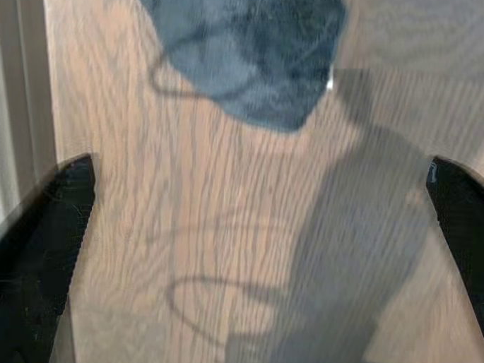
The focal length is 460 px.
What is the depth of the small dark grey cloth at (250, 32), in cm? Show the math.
True span ≈ 12.4 cm
Edges: (157, 32), (340, 32)
Span in pixels = 340 - 157 = 183 px
Depth = focal length * true span / span in pixels = 460 * 12.4 / 183 = 31.2 cm
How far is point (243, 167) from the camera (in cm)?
39.4
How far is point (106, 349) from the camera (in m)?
0.56
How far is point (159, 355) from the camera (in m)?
0.55
